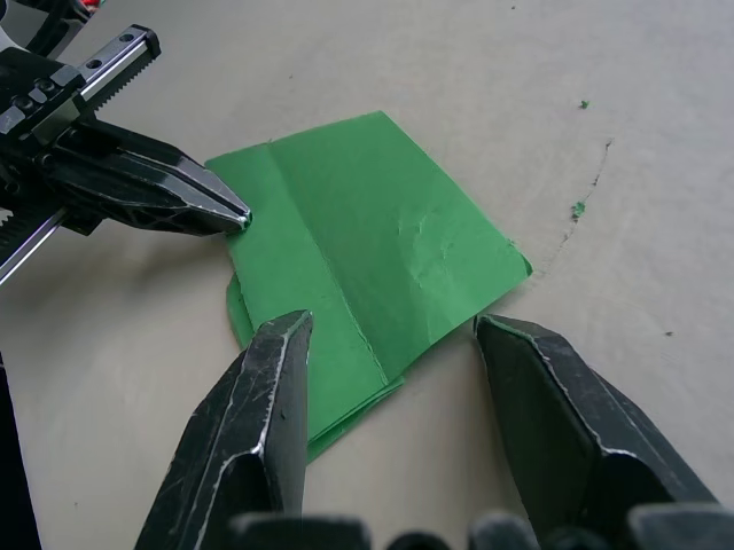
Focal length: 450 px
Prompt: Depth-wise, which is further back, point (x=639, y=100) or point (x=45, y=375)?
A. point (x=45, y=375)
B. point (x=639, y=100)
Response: A

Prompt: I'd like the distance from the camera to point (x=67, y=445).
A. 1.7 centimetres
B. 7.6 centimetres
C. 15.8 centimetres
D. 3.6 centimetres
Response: C

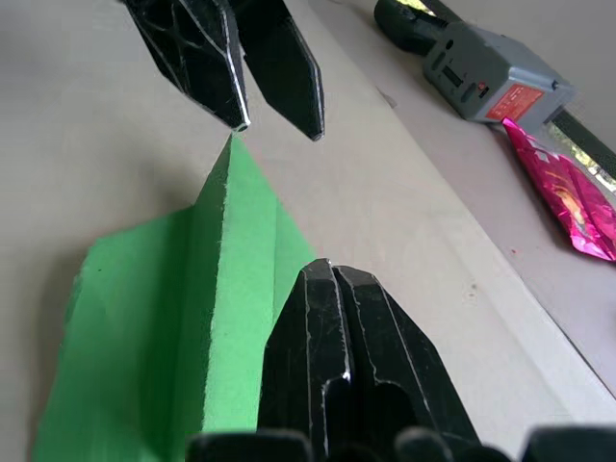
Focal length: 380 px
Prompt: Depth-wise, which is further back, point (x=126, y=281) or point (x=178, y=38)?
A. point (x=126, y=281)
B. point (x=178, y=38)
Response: A

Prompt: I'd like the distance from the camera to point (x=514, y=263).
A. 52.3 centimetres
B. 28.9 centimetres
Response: B

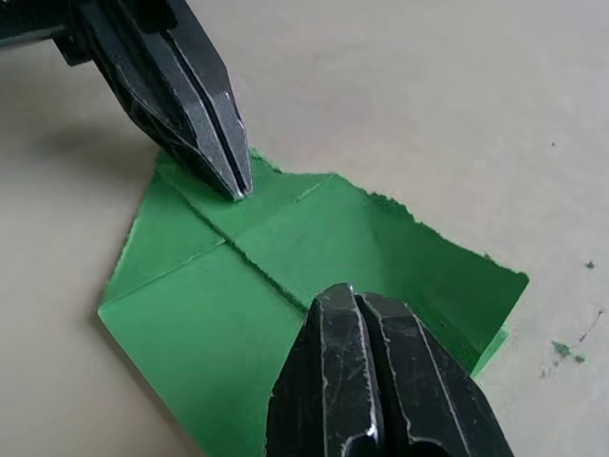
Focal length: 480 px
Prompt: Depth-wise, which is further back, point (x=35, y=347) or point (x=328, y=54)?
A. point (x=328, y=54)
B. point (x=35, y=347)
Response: A

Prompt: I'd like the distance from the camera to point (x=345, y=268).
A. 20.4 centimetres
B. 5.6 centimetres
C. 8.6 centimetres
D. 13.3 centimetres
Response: D

